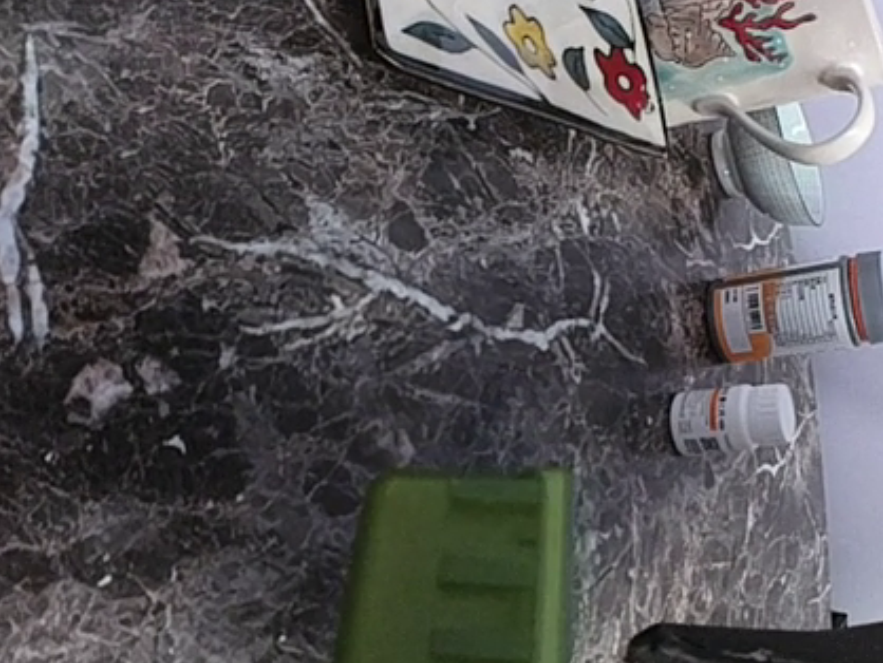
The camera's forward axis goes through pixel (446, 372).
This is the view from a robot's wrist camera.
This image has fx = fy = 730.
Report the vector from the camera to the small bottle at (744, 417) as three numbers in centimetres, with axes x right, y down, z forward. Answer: (14.1, 2.1, 32.4)
